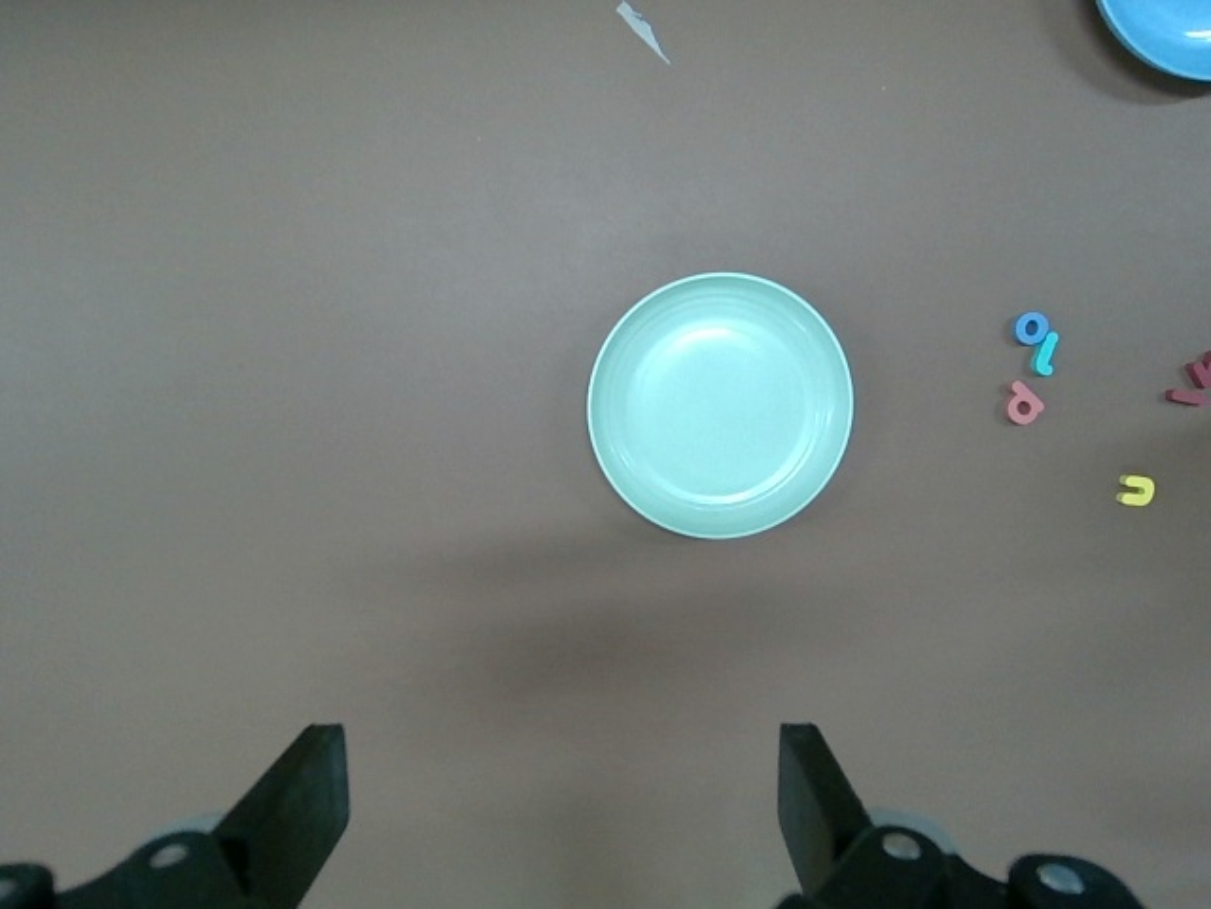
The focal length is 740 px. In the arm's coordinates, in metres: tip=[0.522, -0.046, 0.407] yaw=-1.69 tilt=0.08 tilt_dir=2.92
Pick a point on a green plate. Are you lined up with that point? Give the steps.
Green plate: at (721, 387)
Spot straight below the gripper: (602, 458)
Offset right in the image ~ 0.092 m
Offset up in the image ~ 0.050 m
Image right, in the arm's axes = (cos(yaw), sin(yaw)) = (cos(-1.69), sin(-1.69)) = (-0.119, -0.993)
Image up, in the arm's axes = (-sin(yaw), cos(yaw)) = (0.993, -0.119)
Move = offset right * image right + offset up * image up = 0.092 * (-0.119, -0.993) + 0.050 * (0.993, -0.119) = (0.039, -0.097) m
Goal = tip + move = (0.522, -0.046) + (0.039, -0.097) = (0.561, -0.143) m
Length of the move = sqrt(0.039**2 + (-0.097)**2) = 0.105 m
Lined up (within 0.02 m)? 0.105 >= 0.02, so no
